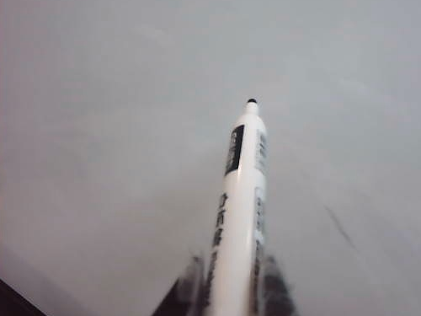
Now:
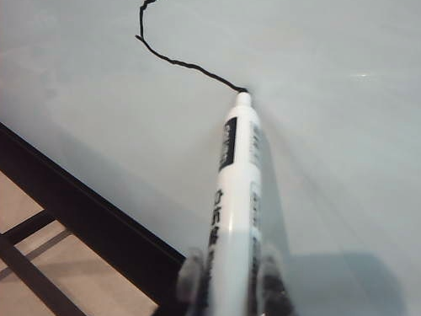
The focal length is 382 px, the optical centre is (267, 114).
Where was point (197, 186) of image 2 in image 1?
out of view
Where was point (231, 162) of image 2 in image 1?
moved
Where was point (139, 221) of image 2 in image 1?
out of view
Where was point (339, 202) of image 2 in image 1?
out of view
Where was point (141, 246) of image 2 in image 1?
out of view
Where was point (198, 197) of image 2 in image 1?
out of view
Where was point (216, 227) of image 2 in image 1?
on the gripper
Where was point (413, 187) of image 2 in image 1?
out of view
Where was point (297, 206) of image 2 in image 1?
out of view
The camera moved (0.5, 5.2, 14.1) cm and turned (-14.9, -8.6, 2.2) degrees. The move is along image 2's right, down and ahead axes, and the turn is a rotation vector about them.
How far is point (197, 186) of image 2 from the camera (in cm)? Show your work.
Match in image 1: out of view, so can't triangulate
Estimated depth ~ 24.5 cm
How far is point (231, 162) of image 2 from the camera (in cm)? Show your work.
Match in image 1: it moved, so can't triangulate
Estimated depth ~ 12.8 cm
